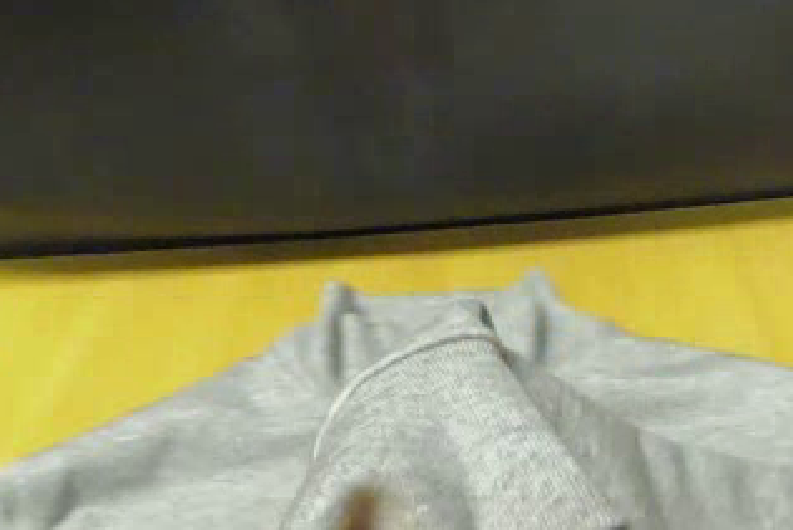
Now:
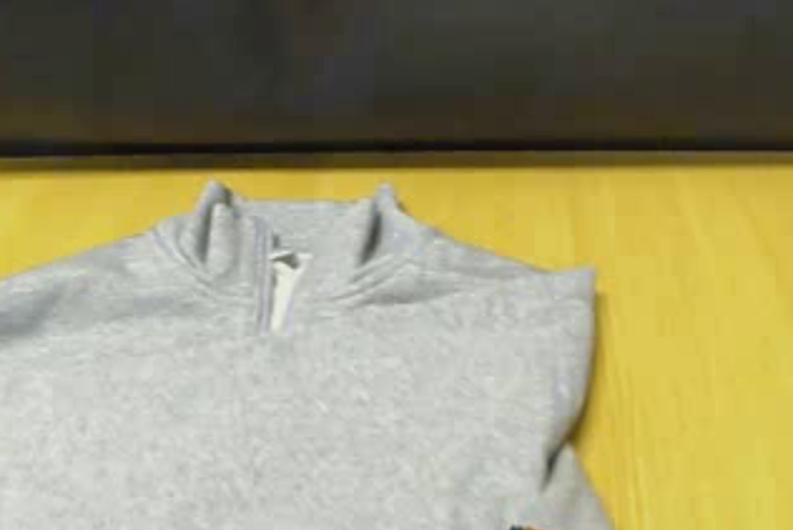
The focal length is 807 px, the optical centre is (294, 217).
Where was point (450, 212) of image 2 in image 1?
[614, 296]
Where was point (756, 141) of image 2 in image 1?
out of view
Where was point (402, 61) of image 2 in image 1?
[539, 120]
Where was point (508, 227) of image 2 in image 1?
[684, 306]
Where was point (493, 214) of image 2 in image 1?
[663, 292]
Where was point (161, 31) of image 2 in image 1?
[252, 104]
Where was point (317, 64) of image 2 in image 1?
[440, 130]
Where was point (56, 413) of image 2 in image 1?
out of view
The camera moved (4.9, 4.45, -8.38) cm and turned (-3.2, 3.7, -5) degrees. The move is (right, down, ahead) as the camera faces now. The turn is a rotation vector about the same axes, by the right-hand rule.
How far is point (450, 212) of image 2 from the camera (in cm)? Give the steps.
In image 1: (614, 296)
Lens distortion: too large to triangulate
Depth ≈ 54.5 cm
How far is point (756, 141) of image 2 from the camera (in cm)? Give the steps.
In image 1: out of view, so can't triangulate
Depth ≈ 55.2 cm
